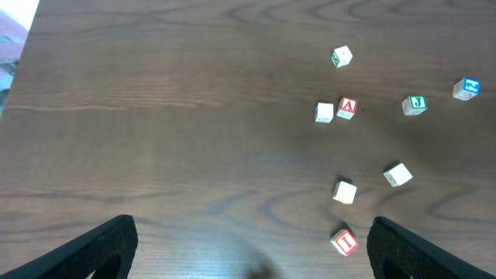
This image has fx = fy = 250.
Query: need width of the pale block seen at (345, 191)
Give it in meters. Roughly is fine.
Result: approximately 0.04 m
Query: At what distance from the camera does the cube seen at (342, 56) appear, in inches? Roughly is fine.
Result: approximately 21 in
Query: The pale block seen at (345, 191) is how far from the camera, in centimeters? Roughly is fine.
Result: approximately 45 cm
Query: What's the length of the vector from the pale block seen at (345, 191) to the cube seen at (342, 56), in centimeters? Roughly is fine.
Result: approximately 28 cm
